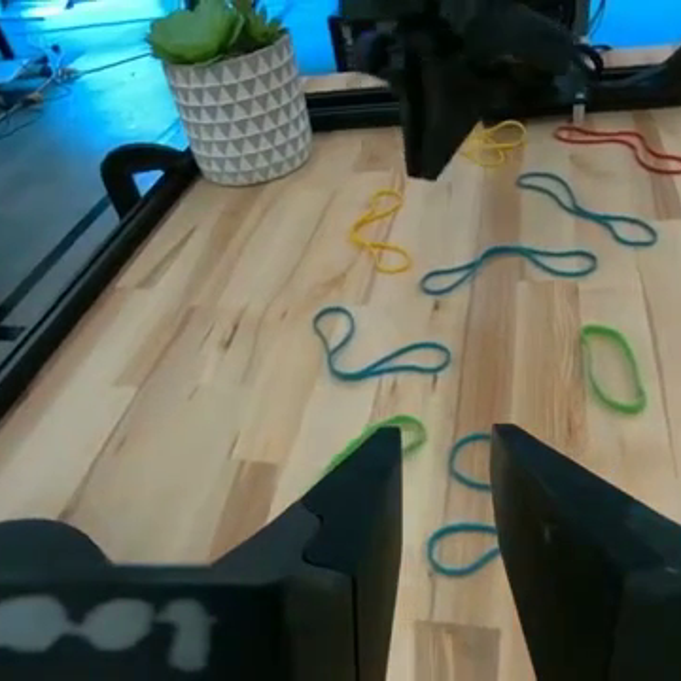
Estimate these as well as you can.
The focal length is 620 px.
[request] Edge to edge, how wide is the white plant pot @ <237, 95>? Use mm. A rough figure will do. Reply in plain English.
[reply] That'd be about 122mm.
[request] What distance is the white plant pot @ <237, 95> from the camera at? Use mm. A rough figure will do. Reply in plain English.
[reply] 590mm, roughly.
